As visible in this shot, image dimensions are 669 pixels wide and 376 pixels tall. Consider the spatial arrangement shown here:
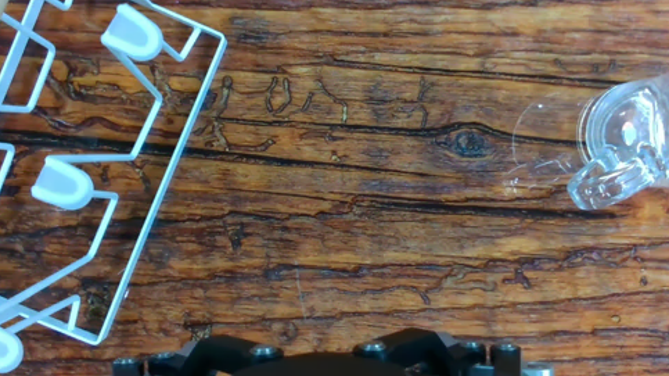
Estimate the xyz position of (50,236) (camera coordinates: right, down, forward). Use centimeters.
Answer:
(-20.0, 3.4, 43.9)

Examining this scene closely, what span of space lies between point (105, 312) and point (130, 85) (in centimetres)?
16.2

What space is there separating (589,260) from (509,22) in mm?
178

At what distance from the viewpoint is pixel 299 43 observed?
17.35 inches

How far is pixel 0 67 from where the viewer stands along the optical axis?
0.43m

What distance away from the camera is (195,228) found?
44.3 cm

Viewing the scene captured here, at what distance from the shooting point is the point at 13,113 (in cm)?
43.4

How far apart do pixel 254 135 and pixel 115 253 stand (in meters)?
0.13

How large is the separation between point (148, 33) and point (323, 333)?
9.99 inches

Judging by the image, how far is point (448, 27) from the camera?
1.455 ft

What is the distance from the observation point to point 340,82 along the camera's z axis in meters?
0.44

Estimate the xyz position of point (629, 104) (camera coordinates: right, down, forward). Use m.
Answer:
(0.196, -0.055, 0.420)

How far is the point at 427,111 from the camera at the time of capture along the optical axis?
44.5 cm

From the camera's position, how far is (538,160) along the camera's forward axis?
44.9 centimetres

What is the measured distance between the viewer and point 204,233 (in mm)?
443

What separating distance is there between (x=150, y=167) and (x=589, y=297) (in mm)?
326

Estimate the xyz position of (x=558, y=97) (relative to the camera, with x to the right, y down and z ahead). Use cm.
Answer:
(15.9, -6.4, 44.8)

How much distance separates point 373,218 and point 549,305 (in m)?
0.14
